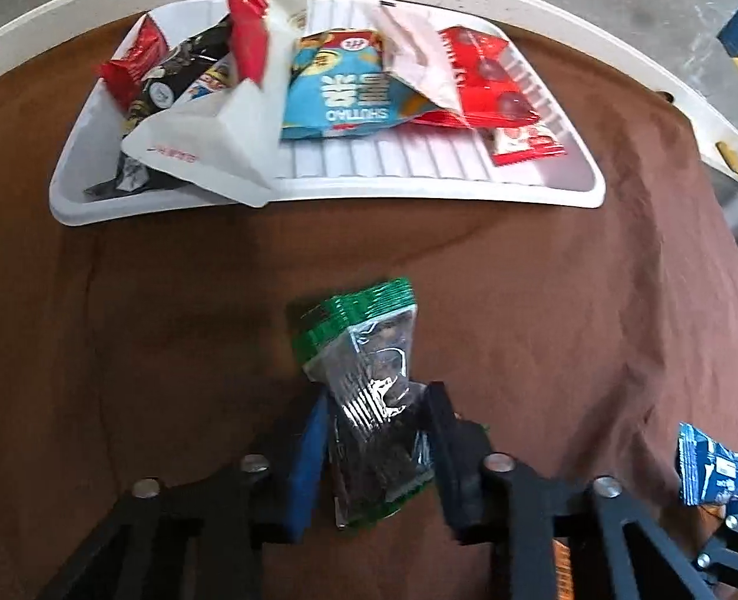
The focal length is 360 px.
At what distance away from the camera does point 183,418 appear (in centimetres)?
11.2

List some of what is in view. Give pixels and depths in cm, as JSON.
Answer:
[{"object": "brown cloth", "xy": [91, 396], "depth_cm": 10.5}, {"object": "white pouch", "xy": [208, 142], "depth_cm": 9.9}, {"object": "light-blue bag", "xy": [340, 96], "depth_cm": 13.9}]

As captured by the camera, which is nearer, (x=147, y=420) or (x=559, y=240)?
(x=147, y=420)

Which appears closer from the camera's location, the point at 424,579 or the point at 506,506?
the point at 506,506

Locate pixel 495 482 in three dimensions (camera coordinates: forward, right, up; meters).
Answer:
(0.070, 0.028, -0.040)

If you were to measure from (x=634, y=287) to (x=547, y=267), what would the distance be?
0.245 feet

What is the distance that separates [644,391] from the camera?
156 millimetres

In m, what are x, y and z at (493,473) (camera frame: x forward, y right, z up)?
(0.071, 0.027, -0.039)

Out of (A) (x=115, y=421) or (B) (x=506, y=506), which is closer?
(B) (x=506, y=506)

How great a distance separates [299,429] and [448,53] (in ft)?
0.606

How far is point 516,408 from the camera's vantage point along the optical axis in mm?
139

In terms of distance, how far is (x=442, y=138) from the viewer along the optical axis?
0.615ft

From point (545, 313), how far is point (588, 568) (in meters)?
0.128

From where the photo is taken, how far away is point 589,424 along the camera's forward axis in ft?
0.471

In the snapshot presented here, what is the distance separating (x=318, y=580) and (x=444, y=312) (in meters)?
0.116

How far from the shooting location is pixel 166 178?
11.7cm

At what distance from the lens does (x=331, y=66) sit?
0.133 m

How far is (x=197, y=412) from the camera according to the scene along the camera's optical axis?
0.375ft
